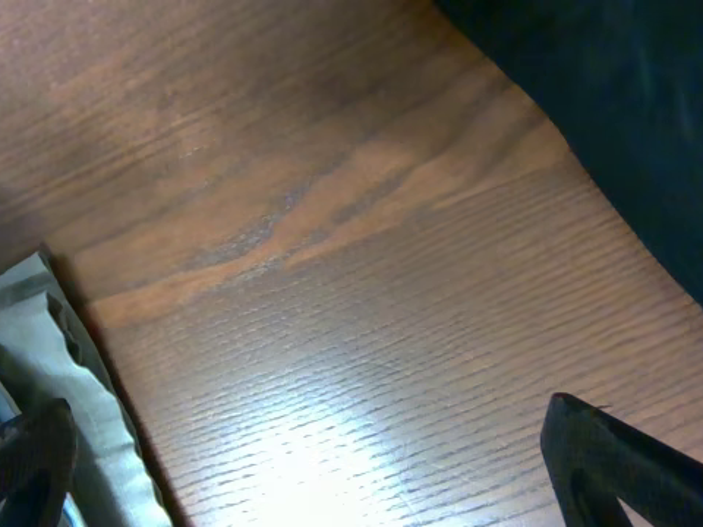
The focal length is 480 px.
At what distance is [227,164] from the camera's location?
0.230 metres

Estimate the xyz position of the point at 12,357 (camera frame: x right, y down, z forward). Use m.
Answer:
(-0.178, 0.050, 0.232)

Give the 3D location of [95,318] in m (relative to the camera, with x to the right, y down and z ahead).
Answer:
(-0.134, 0.029, 0.236)

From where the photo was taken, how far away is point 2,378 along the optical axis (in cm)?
23.3

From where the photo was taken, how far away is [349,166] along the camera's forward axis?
0.227m

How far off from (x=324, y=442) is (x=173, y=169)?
0.509 ft

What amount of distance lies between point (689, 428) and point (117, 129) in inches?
11.92

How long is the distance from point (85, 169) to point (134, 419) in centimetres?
13.3

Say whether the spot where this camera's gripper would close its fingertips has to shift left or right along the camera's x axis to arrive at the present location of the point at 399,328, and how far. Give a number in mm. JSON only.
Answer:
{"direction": "right", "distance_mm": 32}

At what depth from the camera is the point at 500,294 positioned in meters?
0.226

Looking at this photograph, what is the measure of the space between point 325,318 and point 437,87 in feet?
0.394

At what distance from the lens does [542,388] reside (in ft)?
0.744

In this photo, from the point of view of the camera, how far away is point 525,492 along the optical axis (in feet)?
0.751

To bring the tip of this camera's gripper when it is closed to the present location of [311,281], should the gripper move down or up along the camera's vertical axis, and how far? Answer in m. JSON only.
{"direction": "up", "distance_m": 0.026}

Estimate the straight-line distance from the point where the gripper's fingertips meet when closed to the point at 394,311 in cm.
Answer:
13.8

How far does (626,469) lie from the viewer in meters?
0.074

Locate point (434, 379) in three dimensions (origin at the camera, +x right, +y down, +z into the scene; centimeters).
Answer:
(3.8, 5.5, 22.9)

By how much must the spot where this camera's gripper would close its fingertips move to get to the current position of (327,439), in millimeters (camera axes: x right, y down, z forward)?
(-3, 52, 138)

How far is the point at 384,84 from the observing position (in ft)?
0.738

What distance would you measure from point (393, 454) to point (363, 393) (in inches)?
1.28

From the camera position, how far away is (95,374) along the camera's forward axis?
9.08 inches

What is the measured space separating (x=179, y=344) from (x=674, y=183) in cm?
23.8
